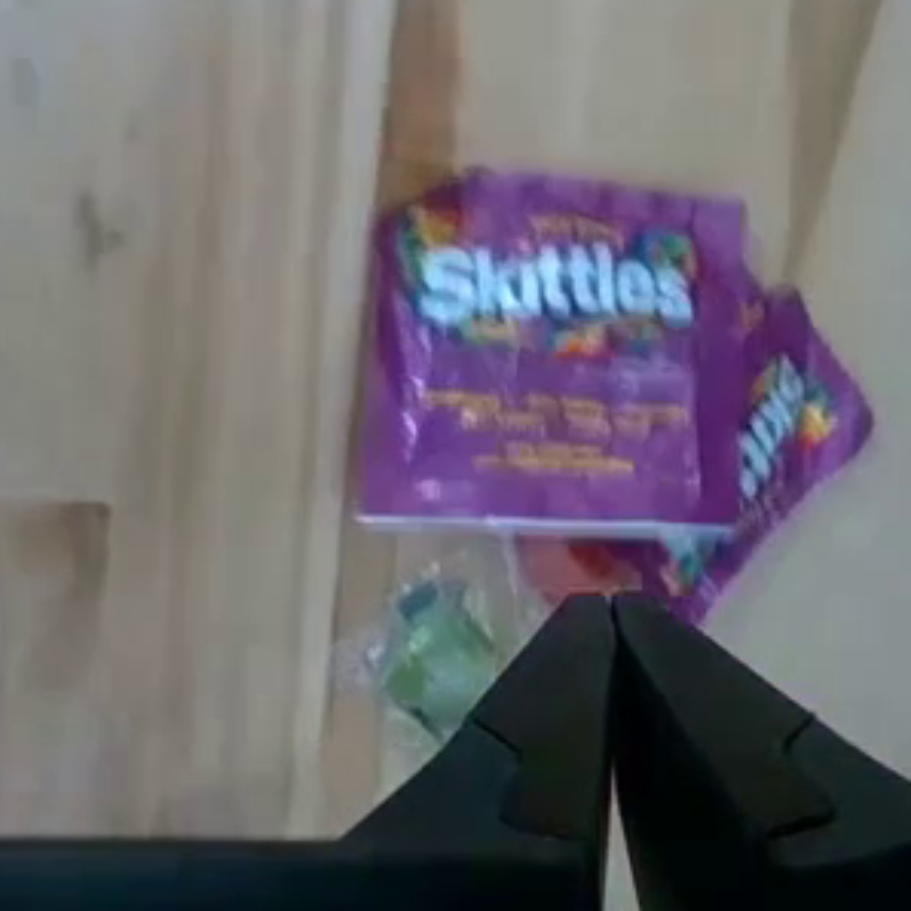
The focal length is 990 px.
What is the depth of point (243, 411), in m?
0.191
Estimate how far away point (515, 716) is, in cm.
7.4
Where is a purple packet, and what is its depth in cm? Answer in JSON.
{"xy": [557, 386], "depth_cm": 20.3}
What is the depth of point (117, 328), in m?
0.180
